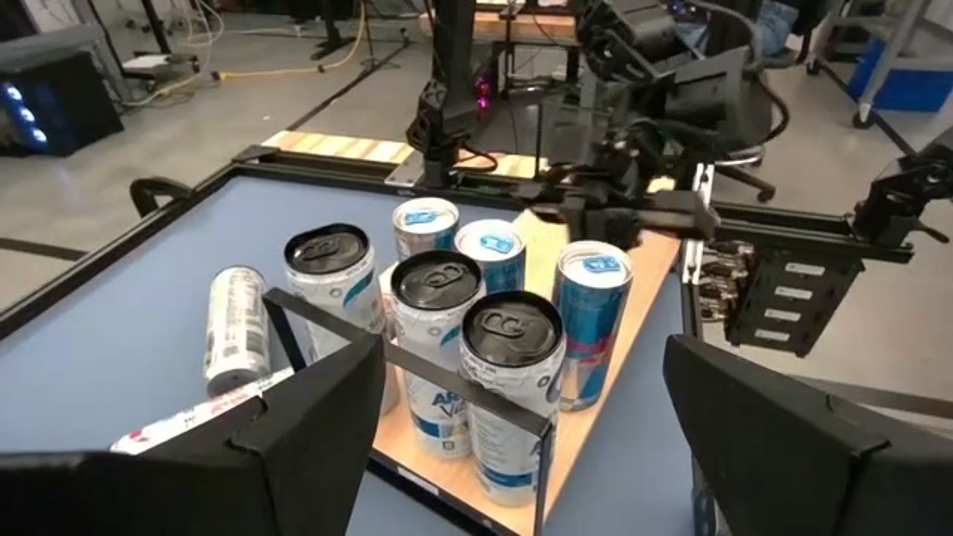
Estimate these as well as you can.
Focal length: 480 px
Query: camera to the blue-and-silver can at column 487, row 240 distance pls
Result: I'd say 37 cm.
Query: Checking alignment with the silver can at column 428, row 215: does the arm go left or right?
Result: Left, judging by the image.
Query: Please estimate how far the silver can at column 428, row 215 lies ahead of the gripper tips along its pointing axis.
Result: The silver can at column 428, row 215 is 29 cm ahead.
